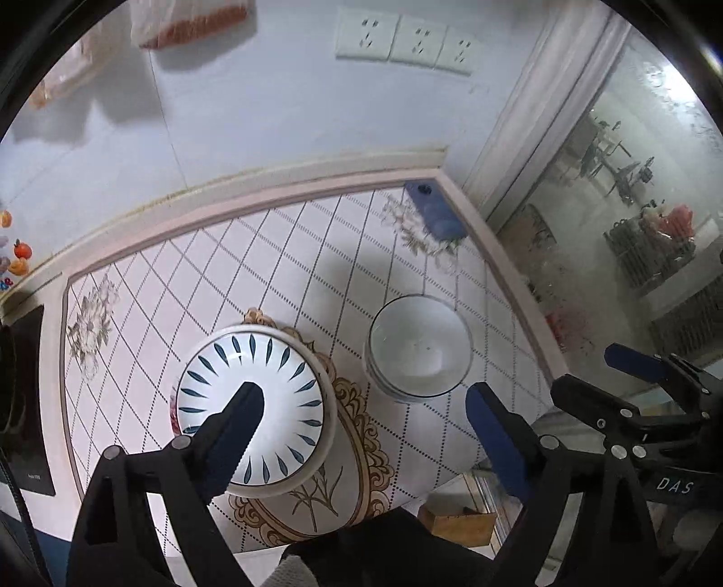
Who's farther from the camera here, pixel <469, 491> or the tiled table at <280, 270>? Tell me briefly. Answer: The more distant is pixel <469, 491>.
Work out whether pixel <340, 100> or the blue phone at <433, 209> is the more distant one. Tell me briefly. Answer: My answer is the blue phone at <433, 209>.
Tell me if pixel <522, 460> is nearer to the camera than 0.1 m. Write 1 for yes and 0 for no. Answer: 1
Tell me the distance from the viewpoint to pixel <434, 462>. Tell me briefly. Answer: I'd say 0.321 m.
How far back from pixel <312, 535> is pixel <279, 156> along the optical axis? Tell me briefly. Answer: Roughly 0.199 m.
From where this photo was taken, how far away is pixel <491, 118>? Tell me briefly. Answer: That's 0.485 m.
